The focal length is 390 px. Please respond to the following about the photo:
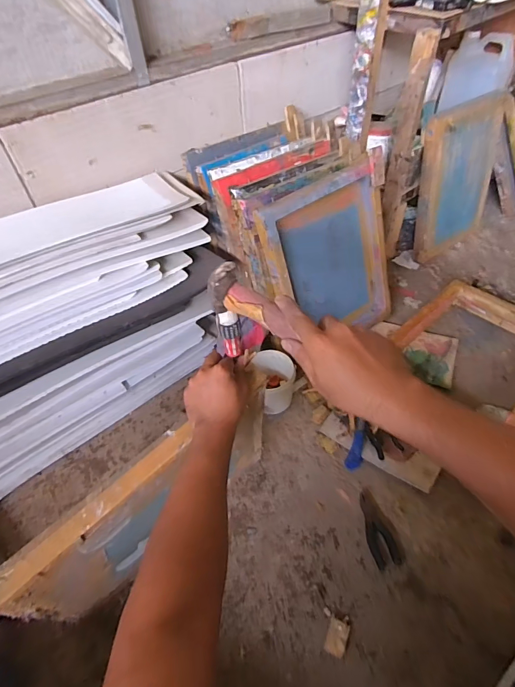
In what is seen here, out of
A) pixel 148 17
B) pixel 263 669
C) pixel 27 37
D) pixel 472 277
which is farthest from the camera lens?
pixel 472 277

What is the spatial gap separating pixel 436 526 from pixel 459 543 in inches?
1.86

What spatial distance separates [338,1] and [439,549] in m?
1.33

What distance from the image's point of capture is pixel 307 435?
0.94 meters

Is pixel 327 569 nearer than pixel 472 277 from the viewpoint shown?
Yes

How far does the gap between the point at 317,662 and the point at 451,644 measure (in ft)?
0.73

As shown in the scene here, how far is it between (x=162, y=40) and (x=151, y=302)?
0.60 metres

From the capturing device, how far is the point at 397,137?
3.438ft

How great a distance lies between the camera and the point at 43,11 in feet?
2.40

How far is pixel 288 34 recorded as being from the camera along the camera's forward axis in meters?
0.98

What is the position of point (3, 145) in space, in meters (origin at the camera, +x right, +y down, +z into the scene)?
(-0.491, -0.382, 0.748)

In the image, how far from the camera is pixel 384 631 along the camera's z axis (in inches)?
26.27

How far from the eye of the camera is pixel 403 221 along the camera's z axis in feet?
4.11

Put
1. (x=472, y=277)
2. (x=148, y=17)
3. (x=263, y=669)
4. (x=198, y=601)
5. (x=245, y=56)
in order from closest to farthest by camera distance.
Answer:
(x=198, y=601), (x=263, y=669), (x=148, y=17), (x=245, y=56), (x=472, y=277)

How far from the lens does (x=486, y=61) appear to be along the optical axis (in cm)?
113.1

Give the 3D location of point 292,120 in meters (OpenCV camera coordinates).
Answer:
(0.095, -0.615, 1.067)

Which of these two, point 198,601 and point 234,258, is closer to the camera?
point 198,601

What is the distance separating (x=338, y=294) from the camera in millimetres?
1079

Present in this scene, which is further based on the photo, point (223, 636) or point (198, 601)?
point (223, 636)

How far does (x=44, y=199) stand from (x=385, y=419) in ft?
2.81

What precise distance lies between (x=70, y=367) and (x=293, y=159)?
728 millimetres

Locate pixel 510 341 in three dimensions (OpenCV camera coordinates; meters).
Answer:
(0.703, -0.005, 1.075)

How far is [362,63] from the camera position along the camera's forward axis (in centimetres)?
100.8
